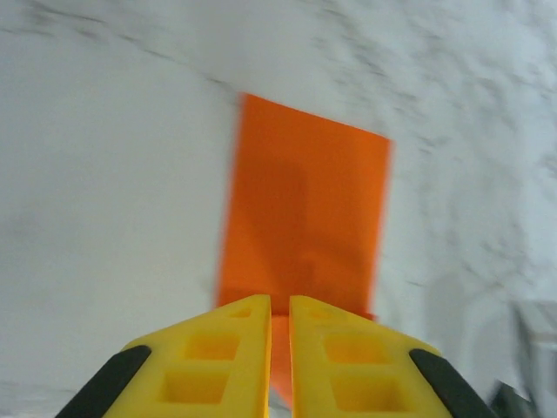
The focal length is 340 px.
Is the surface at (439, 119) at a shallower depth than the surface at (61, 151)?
No.
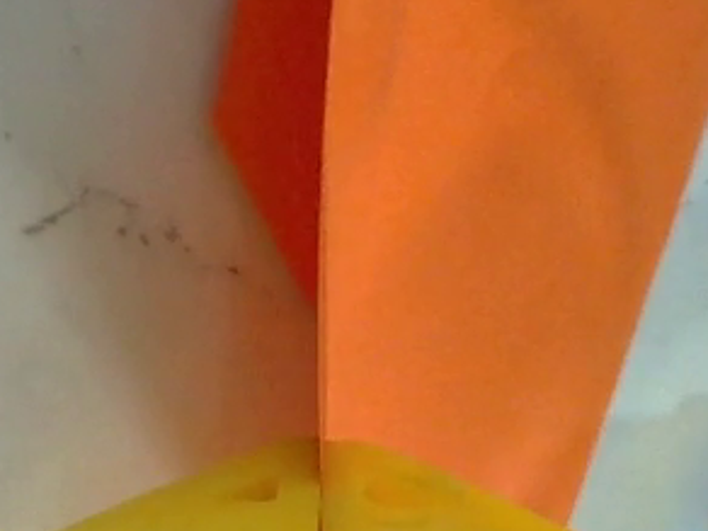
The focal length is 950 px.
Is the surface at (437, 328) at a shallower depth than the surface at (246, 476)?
No.
